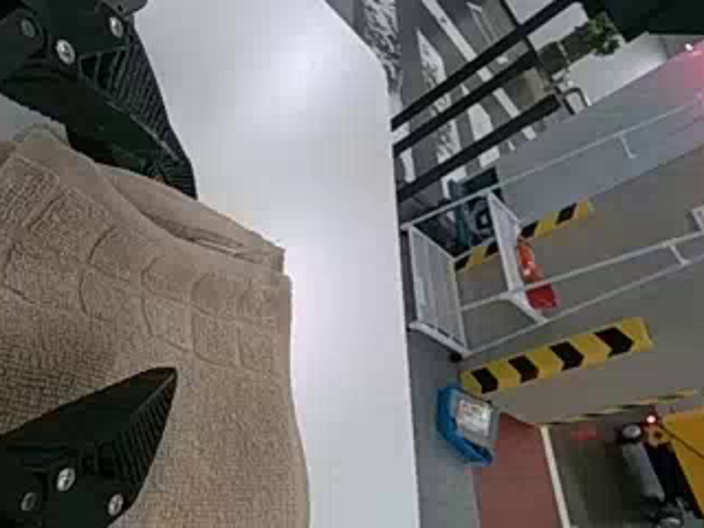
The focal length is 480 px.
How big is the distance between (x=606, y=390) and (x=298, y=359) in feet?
7.362

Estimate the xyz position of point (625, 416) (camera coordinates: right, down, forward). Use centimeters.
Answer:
(247.7, 138.4, 426.7)

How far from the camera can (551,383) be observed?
209.6cm

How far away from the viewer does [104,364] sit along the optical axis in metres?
0.217

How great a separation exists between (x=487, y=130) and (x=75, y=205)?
4831mm

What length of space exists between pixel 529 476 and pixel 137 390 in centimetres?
261.5

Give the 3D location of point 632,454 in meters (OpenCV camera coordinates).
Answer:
(2.397, 1.628, 4.030)

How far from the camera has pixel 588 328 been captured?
189.6 cm

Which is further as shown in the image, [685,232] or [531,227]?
[531,227]

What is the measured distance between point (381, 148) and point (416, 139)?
1.892 metres

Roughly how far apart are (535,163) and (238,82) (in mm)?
2323

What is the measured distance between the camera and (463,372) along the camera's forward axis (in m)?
2.189

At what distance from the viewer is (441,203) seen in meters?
2.774

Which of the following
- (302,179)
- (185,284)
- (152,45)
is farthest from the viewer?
(302,179)

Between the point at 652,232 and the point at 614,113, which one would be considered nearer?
the point at 652,232

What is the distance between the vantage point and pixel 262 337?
0.288m

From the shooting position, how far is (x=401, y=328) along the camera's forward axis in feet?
1.505

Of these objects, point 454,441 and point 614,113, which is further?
point 614,113

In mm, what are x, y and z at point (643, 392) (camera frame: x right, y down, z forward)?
(1353, 598, 2188)

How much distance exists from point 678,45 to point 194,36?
34.968 feet

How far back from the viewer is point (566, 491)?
2.707 metres

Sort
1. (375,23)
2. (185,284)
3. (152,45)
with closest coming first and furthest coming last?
(185,284) → (152,45) → (375,23)

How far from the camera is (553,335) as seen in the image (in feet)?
6.472
